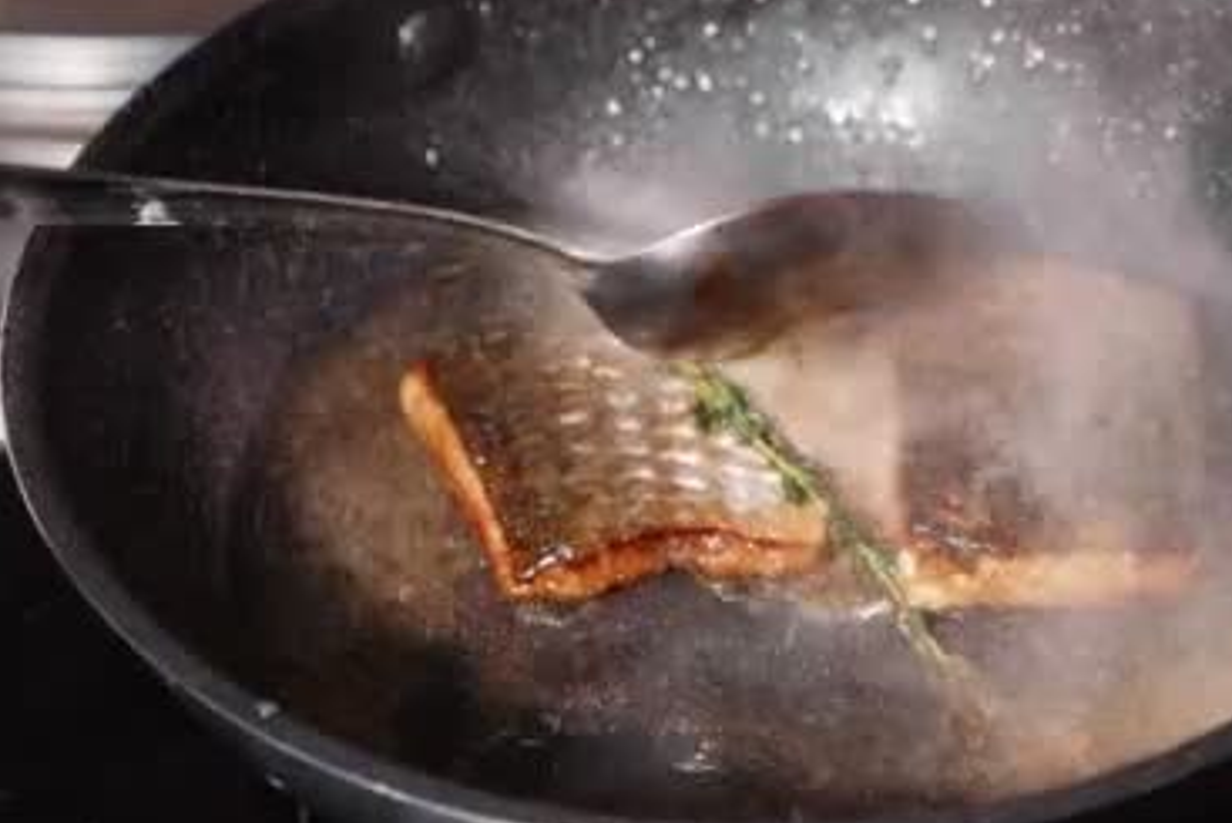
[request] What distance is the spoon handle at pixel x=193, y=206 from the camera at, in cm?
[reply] The distance from the camera to the spoon handle at pixel x=193, y=206 is 51.6 cm.
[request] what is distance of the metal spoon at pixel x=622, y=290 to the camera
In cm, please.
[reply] Looking through the camera, the metal spoon at pixel x=622, y=290 is about 57.5 cm away.
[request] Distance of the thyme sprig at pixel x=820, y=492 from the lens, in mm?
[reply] In this image, the depth of the thyme sprig at pixel x=820, y=492 is roughly 550 mm.
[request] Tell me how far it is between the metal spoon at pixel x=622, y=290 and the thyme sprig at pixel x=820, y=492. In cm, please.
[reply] The real-world distance between the metal spoon at pixel x=622, y=290 and the thyme sprig at pixel x=820, y=492 is approximately 5.5 cm.
